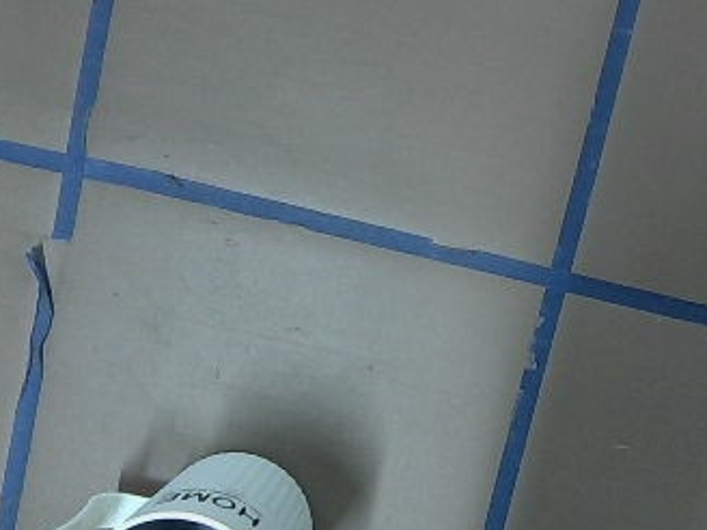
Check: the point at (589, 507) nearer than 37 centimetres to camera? no
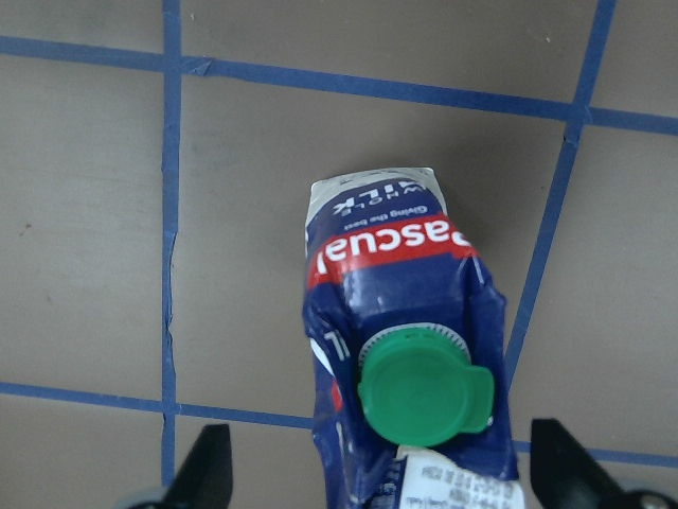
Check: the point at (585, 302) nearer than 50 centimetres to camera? yes
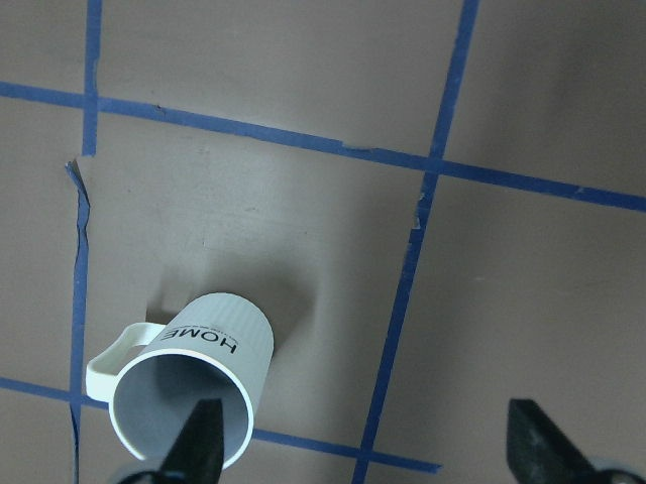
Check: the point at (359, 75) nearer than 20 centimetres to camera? no
